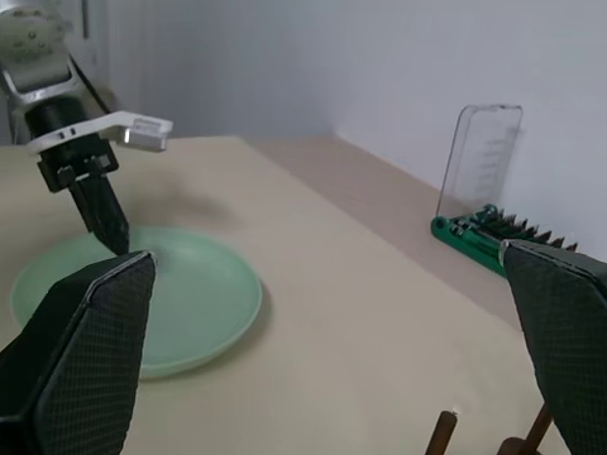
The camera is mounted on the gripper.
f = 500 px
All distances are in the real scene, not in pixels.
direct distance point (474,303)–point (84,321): 473 millimetres
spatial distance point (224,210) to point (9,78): 260 millimetres
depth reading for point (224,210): 577 millimetres
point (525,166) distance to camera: 648 millimetres
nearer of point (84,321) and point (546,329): Point (84,321)
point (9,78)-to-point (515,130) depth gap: 257 millimetres
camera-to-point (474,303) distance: 492 millimetres
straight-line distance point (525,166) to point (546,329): 617 millimetres
